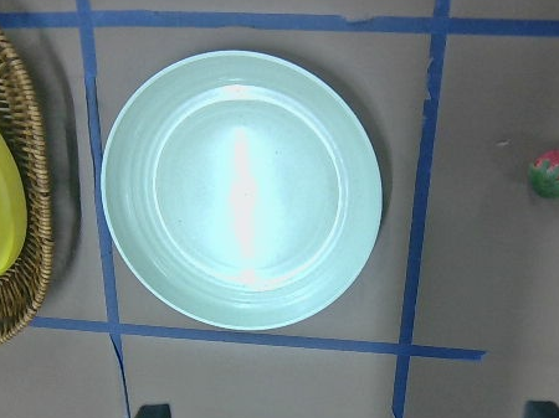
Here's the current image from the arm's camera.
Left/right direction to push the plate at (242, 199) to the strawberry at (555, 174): right.
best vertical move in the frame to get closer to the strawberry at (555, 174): up
